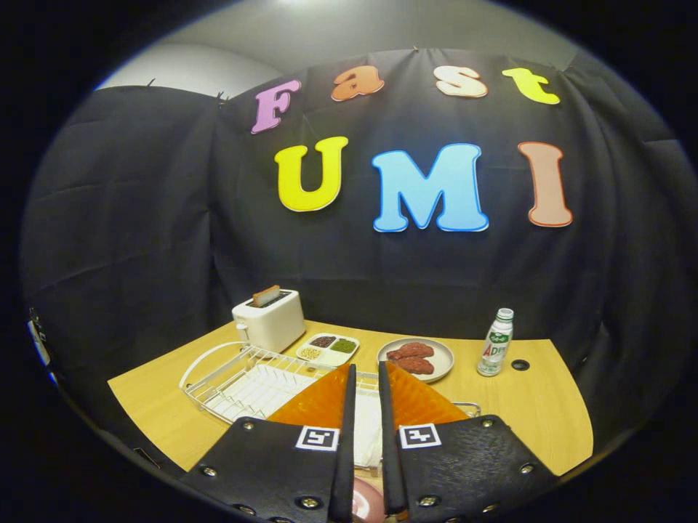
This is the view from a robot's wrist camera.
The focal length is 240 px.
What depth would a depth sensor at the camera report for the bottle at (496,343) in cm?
41.9
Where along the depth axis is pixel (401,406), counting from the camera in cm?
8.0
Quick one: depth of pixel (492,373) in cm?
43.3
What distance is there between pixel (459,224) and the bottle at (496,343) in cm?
39.1
